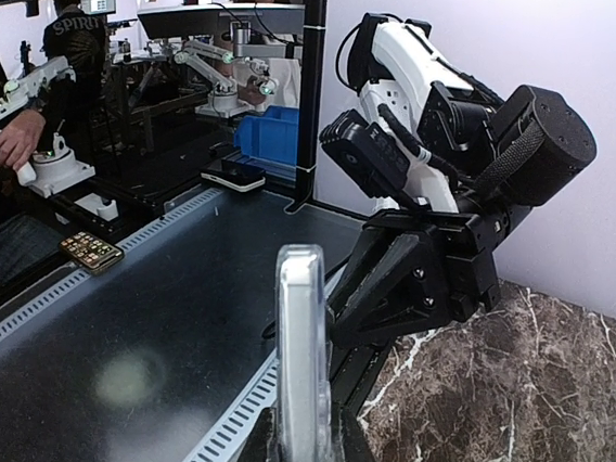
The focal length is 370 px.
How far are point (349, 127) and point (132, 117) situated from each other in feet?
11.41

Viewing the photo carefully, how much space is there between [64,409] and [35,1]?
320.9cm

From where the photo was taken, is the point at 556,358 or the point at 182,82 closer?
the point at 556,358

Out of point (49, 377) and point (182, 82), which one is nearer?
point (49, 377)

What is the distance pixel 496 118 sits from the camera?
242mm

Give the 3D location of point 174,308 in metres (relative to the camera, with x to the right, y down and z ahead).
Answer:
(-0.191, 0.111, 0.500)

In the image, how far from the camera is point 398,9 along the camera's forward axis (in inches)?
20.81

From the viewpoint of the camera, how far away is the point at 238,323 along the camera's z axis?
48.7 centimetres

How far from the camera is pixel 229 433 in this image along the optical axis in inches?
13.80

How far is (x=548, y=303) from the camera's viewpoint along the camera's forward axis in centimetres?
55.1

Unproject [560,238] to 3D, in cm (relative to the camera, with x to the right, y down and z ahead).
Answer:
(45.3, 1.2, 56.3)

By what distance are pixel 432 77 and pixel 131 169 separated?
9.495 feet

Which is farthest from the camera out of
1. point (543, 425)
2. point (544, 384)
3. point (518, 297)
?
point (518, 297)

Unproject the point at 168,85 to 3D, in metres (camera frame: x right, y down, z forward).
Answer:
(-1.492, -1.568, 3.595)

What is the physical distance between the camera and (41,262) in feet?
1.80

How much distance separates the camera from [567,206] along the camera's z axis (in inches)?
21.02

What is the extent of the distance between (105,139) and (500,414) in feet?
10.49

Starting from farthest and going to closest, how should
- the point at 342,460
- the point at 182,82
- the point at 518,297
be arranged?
the point at 182,82
the point at 518,297
the point at 342,460

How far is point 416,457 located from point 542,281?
17.92 inches

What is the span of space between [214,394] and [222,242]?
0.31 metres

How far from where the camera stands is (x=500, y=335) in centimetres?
49.0

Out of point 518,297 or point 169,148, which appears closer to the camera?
point 518,297

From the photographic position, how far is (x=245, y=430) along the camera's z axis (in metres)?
0.36
